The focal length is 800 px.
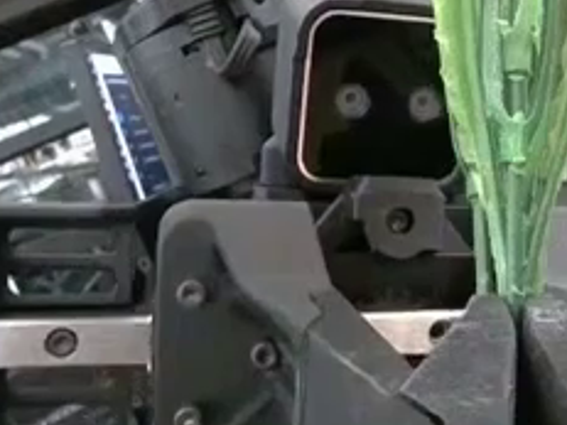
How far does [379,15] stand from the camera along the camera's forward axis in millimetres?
188

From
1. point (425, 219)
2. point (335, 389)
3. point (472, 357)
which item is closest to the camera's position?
point (472, 357)

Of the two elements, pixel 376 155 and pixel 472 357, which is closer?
pixel 472 357

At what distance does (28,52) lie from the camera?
8.557 ft

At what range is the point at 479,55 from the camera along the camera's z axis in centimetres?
9.9

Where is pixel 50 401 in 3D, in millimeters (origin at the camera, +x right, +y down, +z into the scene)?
(-49, 41, 184)

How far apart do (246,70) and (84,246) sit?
0.253ft

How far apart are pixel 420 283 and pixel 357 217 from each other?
0.021 m

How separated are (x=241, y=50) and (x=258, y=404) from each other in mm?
107

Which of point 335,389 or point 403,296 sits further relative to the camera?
point 403,296

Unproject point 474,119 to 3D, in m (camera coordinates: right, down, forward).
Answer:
(0.025, -0.012, 0.100)

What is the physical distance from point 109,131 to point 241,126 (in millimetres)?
520

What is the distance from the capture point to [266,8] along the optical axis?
0.233 m

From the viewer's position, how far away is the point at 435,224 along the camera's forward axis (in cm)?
17.6

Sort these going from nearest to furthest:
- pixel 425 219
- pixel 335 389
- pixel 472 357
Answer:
pixel 472 357, pixel 335 389, pixel 425 219

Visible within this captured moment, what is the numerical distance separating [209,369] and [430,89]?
0.277ft

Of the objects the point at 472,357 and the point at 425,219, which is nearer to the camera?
the point at 472,357

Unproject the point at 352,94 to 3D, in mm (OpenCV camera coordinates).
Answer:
(17, -29, 193)

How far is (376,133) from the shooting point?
19.7 centimetres

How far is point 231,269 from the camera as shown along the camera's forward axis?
162 mm

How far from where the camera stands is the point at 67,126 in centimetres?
264.2

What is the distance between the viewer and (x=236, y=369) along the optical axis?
0.164 meters

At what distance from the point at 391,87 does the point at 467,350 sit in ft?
0.389
